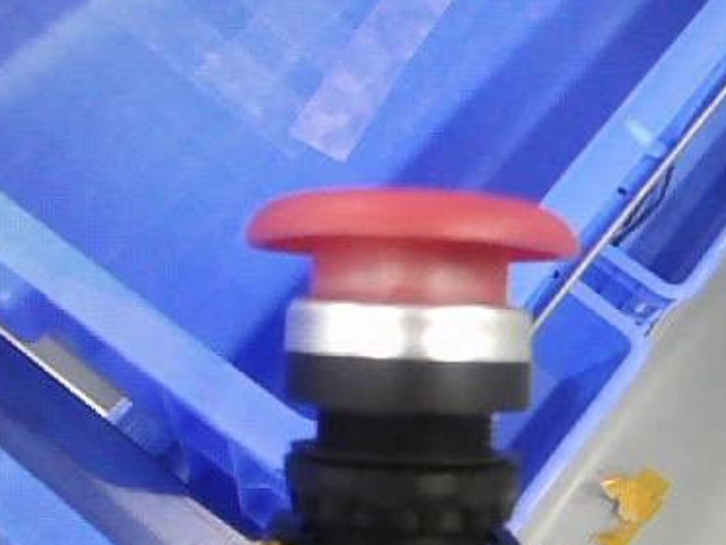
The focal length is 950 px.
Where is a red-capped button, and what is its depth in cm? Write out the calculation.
Pixel: (384, 246)
Edge pixels: (267, 247), (577, 247)
Span in the image = 577 - 267 = 310 px
Actual span: about 3.7 cm
Distance from the camera = focal length * actual span / span in the image = 950 * 3.7 / 310 = 11.3 cm
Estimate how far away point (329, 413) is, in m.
0.113
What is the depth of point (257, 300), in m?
0.435
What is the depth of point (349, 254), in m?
0.109
